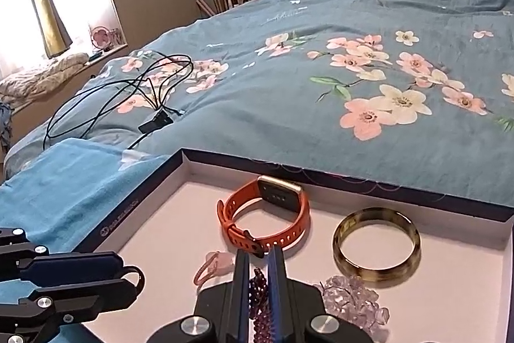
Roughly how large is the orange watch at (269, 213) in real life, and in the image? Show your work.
True span ≈ 6.5 cm
Edges: (228, 238), (304, 193)
Apparent span = √((304 - 228)² + (238 - 193)²) = 88 px
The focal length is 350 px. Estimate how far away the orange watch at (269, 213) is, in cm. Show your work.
Distance = focal length · true span / apparent span = 350 · 6.5 / 88 = 25.9 cm
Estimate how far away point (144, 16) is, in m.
2.345
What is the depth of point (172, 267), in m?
0.253
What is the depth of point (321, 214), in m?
0.265
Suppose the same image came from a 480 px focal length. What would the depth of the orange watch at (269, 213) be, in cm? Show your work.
Distance = focal length · true span / apparent span = 480 · 6.5 / 88 = 35.5 cm
